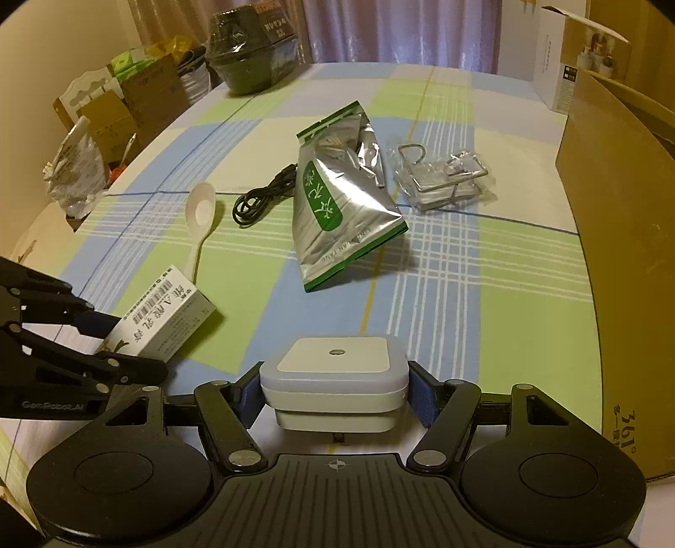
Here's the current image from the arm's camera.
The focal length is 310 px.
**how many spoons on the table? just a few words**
Just one spoon.

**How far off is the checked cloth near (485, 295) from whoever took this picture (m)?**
0.200 meters, roughly.

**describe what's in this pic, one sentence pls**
A black gripper holds a small white and grey rounded case over a table with a checked cloth, where a foil pouch, a black cable, a spoon and some boxes are sitting, while another black gripper on the left holds a small white box.

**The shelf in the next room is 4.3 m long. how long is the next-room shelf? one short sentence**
The shelf is 4.3 m long.

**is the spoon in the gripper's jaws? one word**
No

